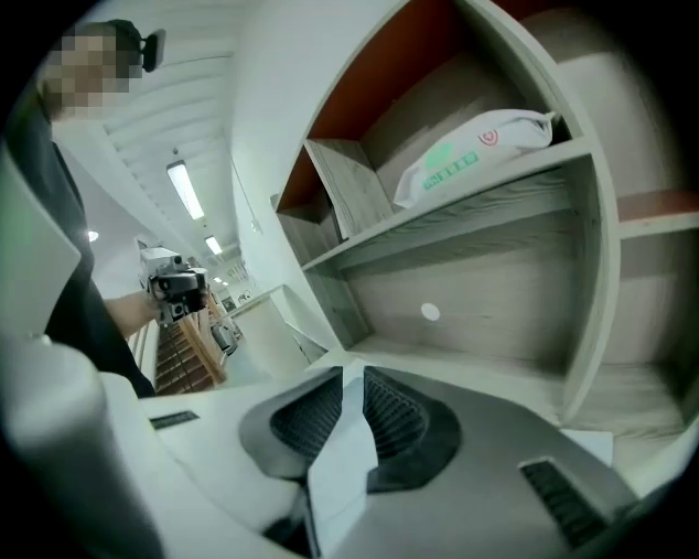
How much distance lies between the point at x=385, y=294 and the point at x=223, y=285, point to point?
1) 981.7 cm 2) 293.9 cm 3) 537.1 cm
Answer: 3) 537.1 cm
Let me know how far beyond the point at x=443, y=140 the point at x=224, y=207 sits along the viewing direction.
1) 534.1 cm 2) 1154.5 cm 3) 247.1 cm
Answer: 3) 247.1 cm
Which is the closer of the two, the point at x=258, y=255 or the point at x=385, y=294?
1) the point at x=385, y=294 2) the point at x=258, y=255
Answer: 1) the point at x=385, y=294
Give me the direct distance from the point at x=258, y=255 to the point at x=397, y=208.
1) 206.7 cm 2) 573.7 cm 3) 408.2 cm 4) 290.4 cm
Answer: 1) 206.7 cm
the depth at the point at x=397, y=208?
1) 32.2 cm 2) 57.2 cm 3) 18.2 cm 4) 101.6 cm
Answer: 1) 32.2 cm
Report the depth value at the point at x=223, y=285.
1) 424.4 cm 2) 912.1 cm 3) 91.9 cm 4) 197.5 cm
Answer: 1) 424.4 cm
How far away does the point at x=385, y=319 sit from the point where this was shot?
1) 15.2 cm 2) 52.9 cm 3) 98.8 cm 4) 28.3 cm
Answer: 2) 52.9 cm
